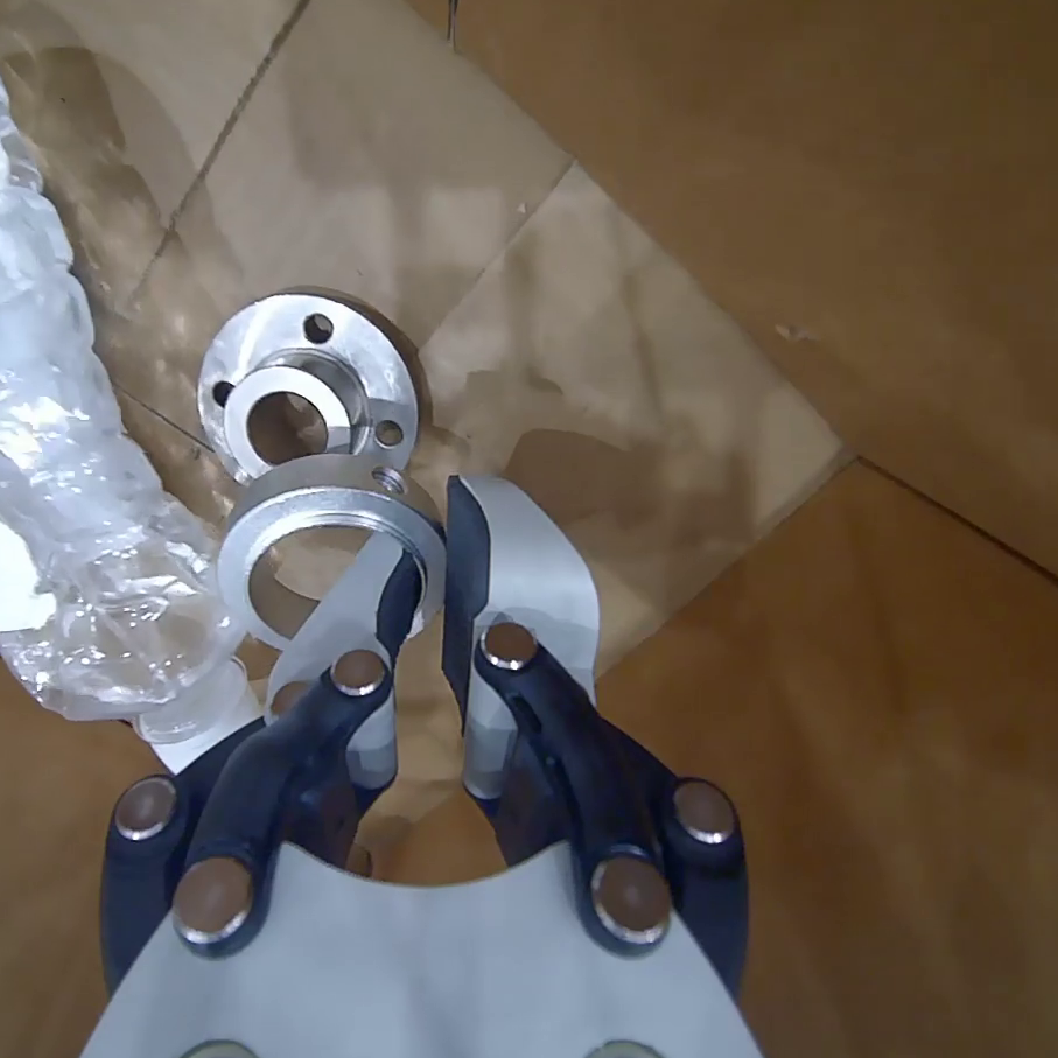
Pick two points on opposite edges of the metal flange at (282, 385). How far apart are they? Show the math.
Real span ≈ 5.4 cm
Endpoints: (199, 393), (409, 374)
Apparent span = √((409 - 199)² + (393 - 374)²) = 211 px
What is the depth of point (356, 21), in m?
0.110
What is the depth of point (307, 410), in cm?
14.9
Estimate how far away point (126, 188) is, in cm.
12.5
